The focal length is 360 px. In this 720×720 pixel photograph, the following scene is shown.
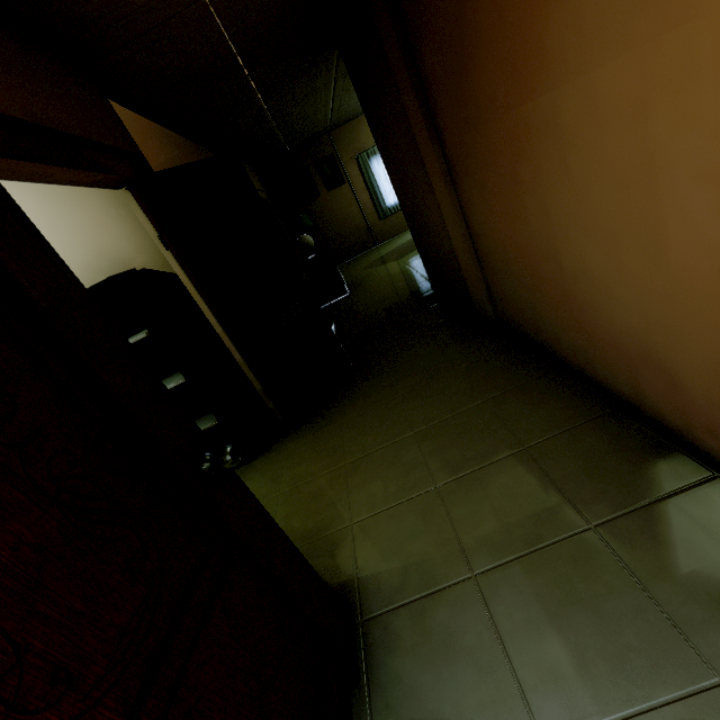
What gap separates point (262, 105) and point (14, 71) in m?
3.47

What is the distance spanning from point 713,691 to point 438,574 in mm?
827

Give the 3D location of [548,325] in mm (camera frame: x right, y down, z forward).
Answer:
(1131, -206, 2160)

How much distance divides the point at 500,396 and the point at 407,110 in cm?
214

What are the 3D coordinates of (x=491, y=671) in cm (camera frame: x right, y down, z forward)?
(43, 101, 117)

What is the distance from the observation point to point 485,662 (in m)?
1.20

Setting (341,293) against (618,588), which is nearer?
(618,588)

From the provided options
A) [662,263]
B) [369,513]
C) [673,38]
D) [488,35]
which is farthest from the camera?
[369,513]

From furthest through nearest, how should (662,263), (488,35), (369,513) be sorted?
(369,513) > (488,35) > (662,263)

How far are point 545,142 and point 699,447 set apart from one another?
135 cm

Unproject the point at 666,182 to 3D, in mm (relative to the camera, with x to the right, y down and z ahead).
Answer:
(880, -509, 1033)

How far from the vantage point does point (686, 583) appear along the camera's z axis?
3.75 ft

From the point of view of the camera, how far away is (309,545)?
195 centimetres

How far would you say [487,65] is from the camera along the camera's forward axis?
1572 mm

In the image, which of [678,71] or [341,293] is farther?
[341,293]

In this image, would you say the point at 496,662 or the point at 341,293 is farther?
the point at 341,293

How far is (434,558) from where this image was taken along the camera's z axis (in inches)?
62.1

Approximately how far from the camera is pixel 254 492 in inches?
102

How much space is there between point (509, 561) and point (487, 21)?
2.16 metres

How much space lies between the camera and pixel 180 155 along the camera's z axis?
17.3 feet

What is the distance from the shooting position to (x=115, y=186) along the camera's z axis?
7.26ft

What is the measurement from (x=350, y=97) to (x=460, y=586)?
731 cm

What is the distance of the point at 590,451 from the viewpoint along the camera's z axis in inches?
66.2
